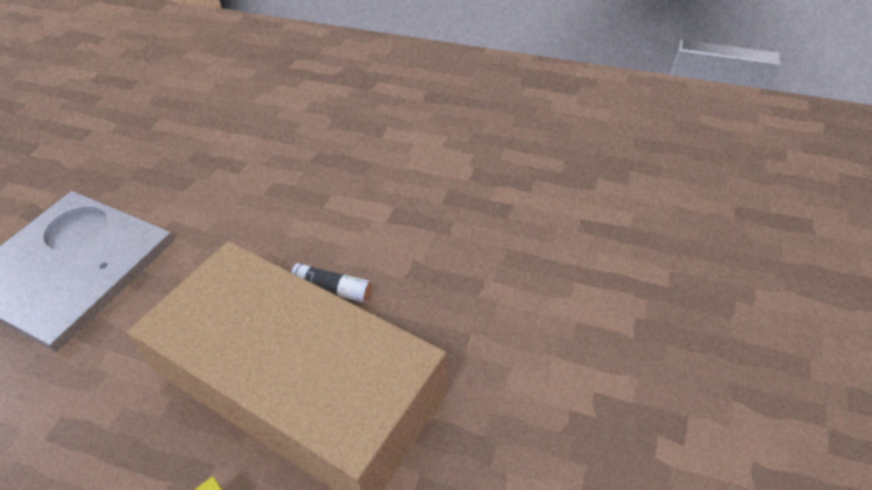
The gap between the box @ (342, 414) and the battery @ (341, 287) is 1.6 cm.
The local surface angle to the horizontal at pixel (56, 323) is 0 degrees.
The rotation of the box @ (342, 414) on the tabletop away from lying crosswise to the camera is 32 degrees.
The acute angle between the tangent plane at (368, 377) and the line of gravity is 90 degrees.
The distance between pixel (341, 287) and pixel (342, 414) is 13.6 cm.
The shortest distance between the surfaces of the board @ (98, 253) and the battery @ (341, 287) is 12.6 cm.
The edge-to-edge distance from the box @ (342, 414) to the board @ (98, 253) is 8.3 cm.
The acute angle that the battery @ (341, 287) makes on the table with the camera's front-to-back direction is 70 degrees.
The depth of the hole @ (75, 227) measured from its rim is 0.7 cm.
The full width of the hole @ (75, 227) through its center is 5.4 cm.
